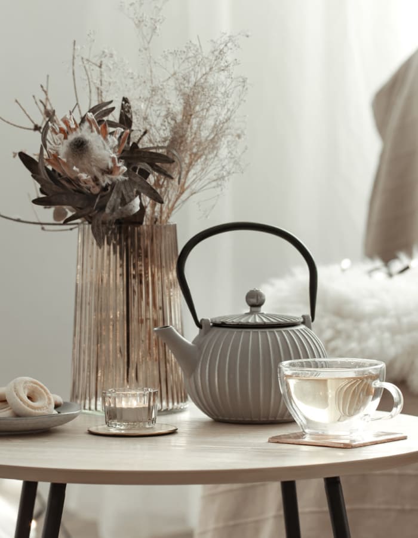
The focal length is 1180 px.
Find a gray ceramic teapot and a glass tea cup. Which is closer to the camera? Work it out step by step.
Gray ceramic teapot: at (242, 346), depth ≈ 125.1 cm
Glass tea cup: at (335, 395), depth ≈ 112.1 cm
Comparison: 112.1 < 125.1
Closer: glass tea cup
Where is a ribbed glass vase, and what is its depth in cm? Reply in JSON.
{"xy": [126, 315], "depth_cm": 136.2}
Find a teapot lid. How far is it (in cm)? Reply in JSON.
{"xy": [255, 315], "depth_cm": 128.9}
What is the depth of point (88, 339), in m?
1.370
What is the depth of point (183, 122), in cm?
145.5
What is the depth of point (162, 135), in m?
1.455
